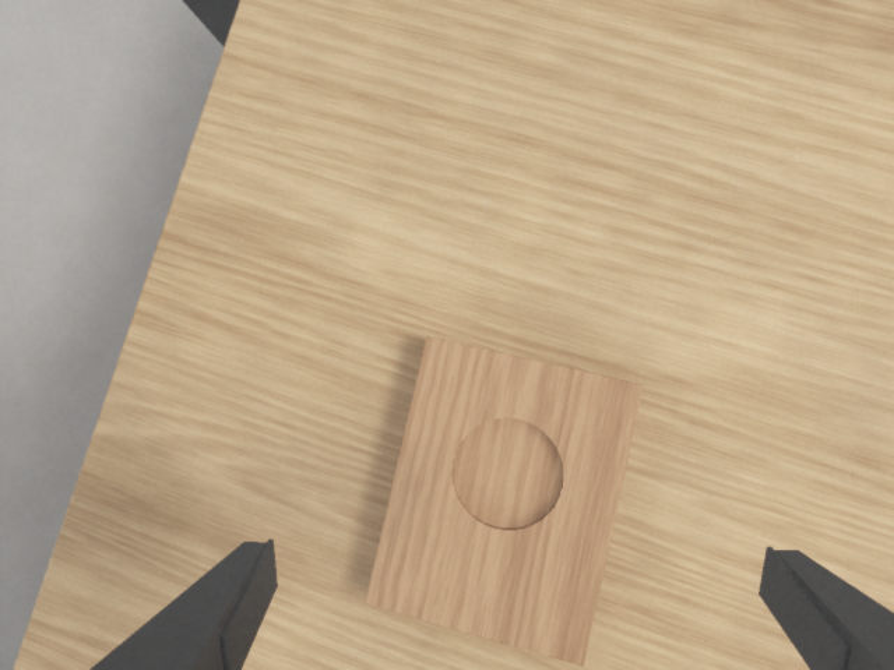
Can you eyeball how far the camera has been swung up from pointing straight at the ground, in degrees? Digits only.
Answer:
8
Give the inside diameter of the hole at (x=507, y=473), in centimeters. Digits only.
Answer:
4
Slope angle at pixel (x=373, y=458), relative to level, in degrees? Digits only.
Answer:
0
